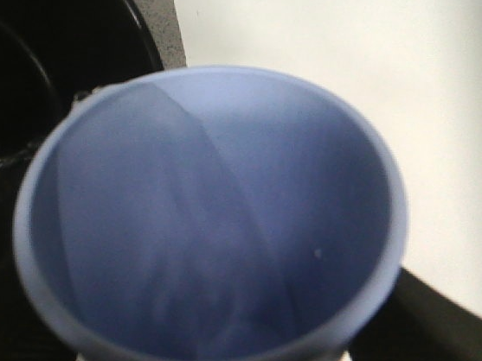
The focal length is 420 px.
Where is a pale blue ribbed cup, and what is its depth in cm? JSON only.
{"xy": [210, 213], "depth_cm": 14.1}
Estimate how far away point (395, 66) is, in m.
0.302
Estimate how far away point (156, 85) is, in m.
0.126
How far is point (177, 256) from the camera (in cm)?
13.5
